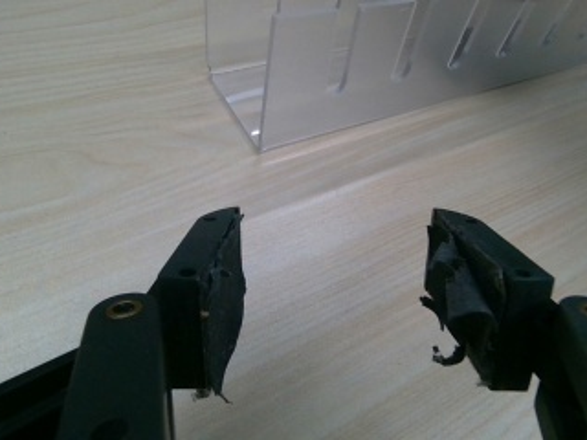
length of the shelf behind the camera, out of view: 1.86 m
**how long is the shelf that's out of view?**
the shelf is given as 1.86 m long.

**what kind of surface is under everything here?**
a pale wood-grain surface

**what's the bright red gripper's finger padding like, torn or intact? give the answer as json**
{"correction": "the gripper is black, not bright red", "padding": "torn"}

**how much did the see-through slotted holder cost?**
the photo can't show what the holder cost, so i can't tell.

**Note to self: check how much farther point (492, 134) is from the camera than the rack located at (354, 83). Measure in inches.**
1.8 in.

